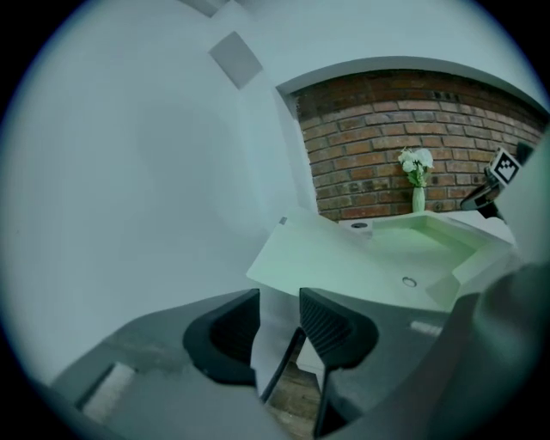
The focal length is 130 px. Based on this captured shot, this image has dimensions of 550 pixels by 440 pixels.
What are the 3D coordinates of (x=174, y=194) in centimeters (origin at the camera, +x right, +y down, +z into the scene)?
(-20.5, -5.7, 21.8)

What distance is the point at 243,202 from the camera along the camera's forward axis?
0.381 metres

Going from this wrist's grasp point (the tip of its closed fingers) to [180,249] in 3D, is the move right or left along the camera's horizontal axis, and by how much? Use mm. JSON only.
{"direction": "left", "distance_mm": 198}

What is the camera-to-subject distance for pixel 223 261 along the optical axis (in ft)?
0.986

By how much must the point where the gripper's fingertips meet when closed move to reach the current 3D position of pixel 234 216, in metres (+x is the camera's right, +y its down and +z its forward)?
(-0.127, -0.070, 0.238)

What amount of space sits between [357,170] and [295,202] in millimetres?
334

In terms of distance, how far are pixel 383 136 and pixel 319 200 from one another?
1.389ft

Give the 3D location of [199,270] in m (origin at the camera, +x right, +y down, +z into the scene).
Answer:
(-0.166, 0.102, 0.246)

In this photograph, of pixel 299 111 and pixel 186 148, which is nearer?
pixel 186 148

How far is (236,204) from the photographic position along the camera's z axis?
36.0cm

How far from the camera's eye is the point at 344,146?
0.493 m

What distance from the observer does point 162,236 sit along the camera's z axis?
0.193m

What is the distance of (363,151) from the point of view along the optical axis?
18.21 inches

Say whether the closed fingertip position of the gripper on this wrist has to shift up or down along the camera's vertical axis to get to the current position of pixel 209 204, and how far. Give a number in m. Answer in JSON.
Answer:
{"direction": "up", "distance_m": 0.097}

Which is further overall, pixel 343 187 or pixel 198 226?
pixel 343 187

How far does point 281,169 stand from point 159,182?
372 mm

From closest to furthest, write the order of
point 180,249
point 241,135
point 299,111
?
point 180,249 → point 241,135 → point 299,111

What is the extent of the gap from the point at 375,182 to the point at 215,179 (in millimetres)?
623

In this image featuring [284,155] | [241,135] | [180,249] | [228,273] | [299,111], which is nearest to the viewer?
[180,249]

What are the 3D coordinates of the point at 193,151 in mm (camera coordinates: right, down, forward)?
(-198, -170, 254)

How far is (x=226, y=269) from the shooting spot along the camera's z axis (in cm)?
30.3

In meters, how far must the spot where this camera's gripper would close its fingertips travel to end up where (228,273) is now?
0.246

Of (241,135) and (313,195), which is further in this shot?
(313,195)

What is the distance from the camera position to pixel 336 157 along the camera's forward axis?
52.5 cm

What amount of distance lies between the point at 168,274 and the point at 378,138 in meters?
0.817

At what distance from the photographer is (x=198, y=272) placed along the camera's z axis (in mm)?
242

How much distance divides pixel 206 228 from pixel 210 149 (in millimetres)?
210
